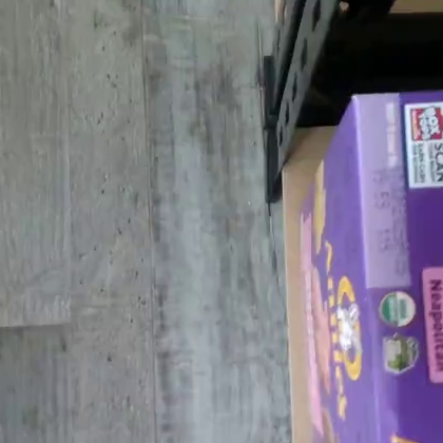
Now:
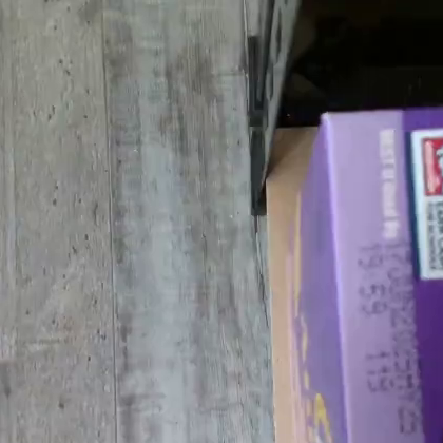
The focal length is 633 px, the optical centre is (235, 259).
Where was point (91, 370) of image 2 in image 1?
[133, 330]
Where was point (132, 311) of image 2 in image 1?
[167, 282]
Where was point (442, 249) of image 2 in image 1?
[421, 171]
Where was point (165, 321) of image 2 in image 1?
[194, 290]
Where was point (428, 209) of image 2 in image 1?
[414, 148]
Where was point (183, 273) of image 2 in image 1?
[209, 251]
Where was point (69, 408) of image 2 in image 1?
[115, 361]
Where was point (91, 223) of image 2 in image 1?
[133, 209]
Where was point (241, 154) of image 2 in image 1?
[257, 153]
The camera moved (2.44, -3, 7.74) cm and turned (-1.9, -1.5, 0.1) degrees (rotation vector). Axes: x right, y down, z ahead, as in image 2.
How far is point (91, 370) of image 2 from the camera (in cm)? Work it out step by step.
In image 1: (133, 330)
Lens distortion: small
Corrected for the turn = (133, 330) rotated by (1.9, 1.5, -0.1) degrees = (150, 309)
Shift in y = 309 - 370 = -61 px
Pixels from centre = 309 - 259 = 50 px
Depth = (focal length × move down - pixels from centre × move ahead) / shift = (633 × (-3) - 50 × 7.74) / (-61) = (-1899 - 387) / (-61) = -2286 / (-61) = 37.5 cm
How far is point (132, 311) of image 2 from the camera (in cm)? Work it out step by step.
In image 1: (167, 282)
Lens distortion: small
Corrected for the turn = (167, 282) rotated by (1.9, 1.5, -0.1) degrees = (184, 261)
Shift in x = 184 - 132 = 52 px
Pixels from centre = 184 - 235 = -51 px
Depth = (focal length × move right - pixels from centre × move ahead) / shift = (633 × 2.44 - (-51) × 7.74) / 52 = (1544.52 - (-394.74)) / 52 = 1939.26 / 52 = 37.3 cm
